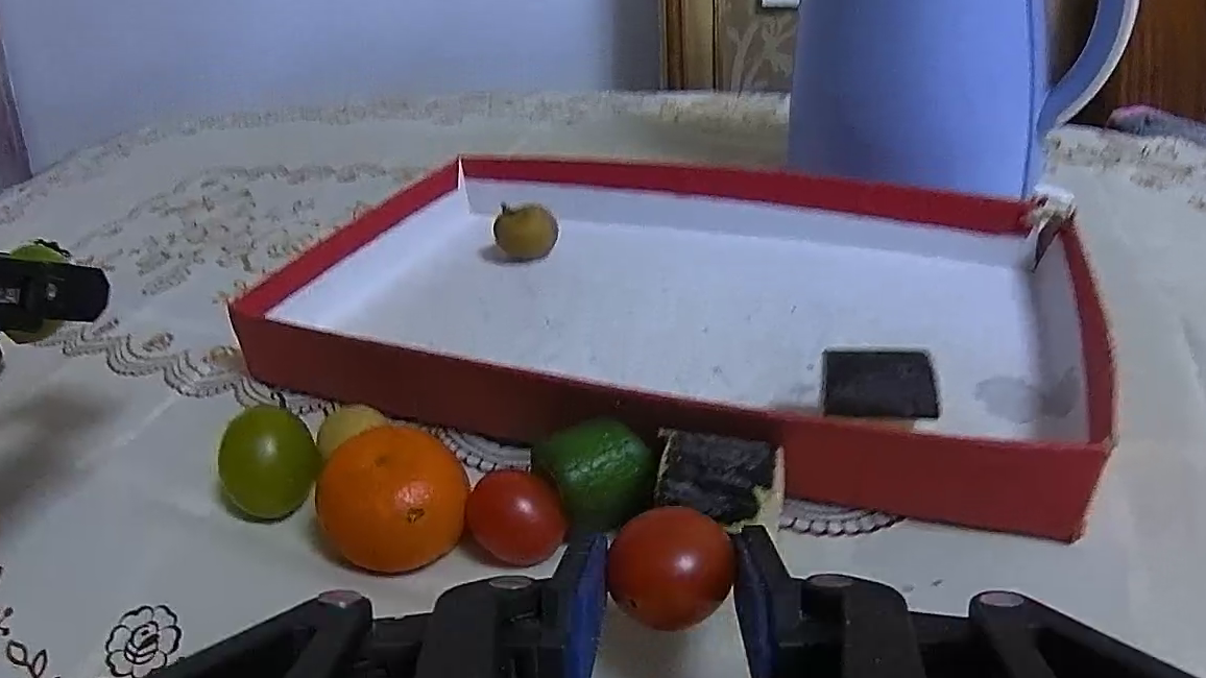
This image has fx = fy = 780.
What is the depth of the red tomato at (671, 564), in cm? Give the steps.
Actual span ≈ 2.2 cm
Opposite edges: (671, 506), (671, 631)
Span in pixels = 631 − 506 = 125 px
Depth = focal length × actual span / span in pixels = 780 × 2.2 / 125 = 13.7 cm
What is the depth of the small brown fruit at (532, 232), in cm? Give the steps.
Actual span ≈ 3.3 cm
Opposite edges: (491, 232), (559, 232)
Span in pixels = 559 − 491 = 68 px
Depth = focal length × actual span / span in pixels = 780 × 3.3 / 68 = 37.9 cm
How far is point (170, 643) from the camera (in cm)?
17.2
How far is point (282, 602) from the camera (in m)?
0.191
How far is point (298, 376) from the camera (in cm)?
27.4
